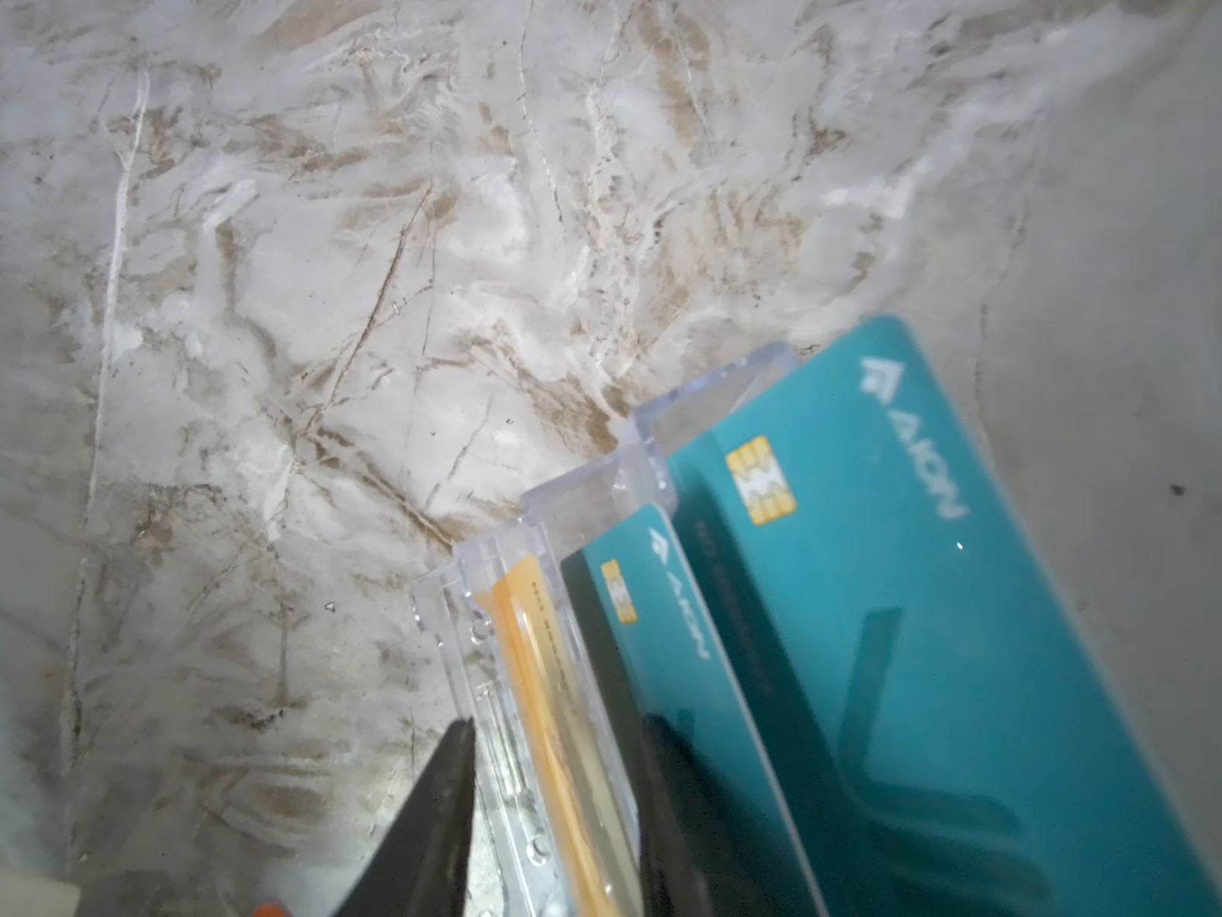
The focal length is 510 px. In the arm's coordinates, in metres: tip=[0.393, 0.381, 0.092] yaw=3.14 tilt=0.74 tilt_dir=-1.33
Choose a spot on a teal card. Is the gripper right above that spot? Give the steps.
Teal card: pixel (945, 635)
Where the gripper would land: (601, 683)
Error right in the image: about 0.052 m
Error up in the image: about 0.022 m
Image right, in the arm's axes = (cos(yaw), sin(yaw)) = (cos(3.14), sin(3.14)) = (-1.000, 0.002)
Image up, in the arm's axes = (-sin(yaw), cos(yaw)) = (-0.002, -1.000)
Move = error right * image right + error up * image up = 0.052 * (-1.000, 0.002) + 0.022 * (-0.002, -1.000) = (-0.052, -0.022) m
New position = tip + move = (0.393, 0.381) + (-0.052, -0.022) = (0.341, 0.359) m
Length of the move = sqrt((-0.052)^2 + (-0.022)^2) = 0.056 m
Lined up (within 0.02 m)? 0.056 >= 0.02, so no
